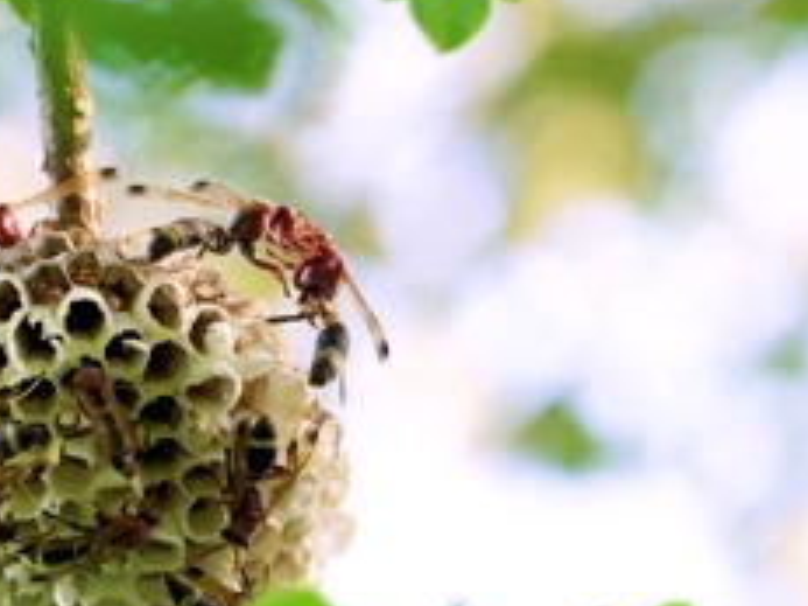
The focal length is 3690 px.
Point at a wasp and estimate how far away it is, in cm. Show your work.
Position in the image: (274, 257)
Edge pixels: (103, 169), (386, 345)
Apparent size = sqrt((386 - 103)^2 + (345 - 169)^2) = 333 px
Actual size ≈ 3.5 cm
Distance from the camera = focal length * actual size / apparent size = 3690 * 3.5 / 333 = 38.8 cm
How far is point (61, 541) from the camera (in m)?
0.37
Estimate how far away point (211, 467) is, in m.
0.37
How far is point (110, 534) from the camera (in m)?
0.37
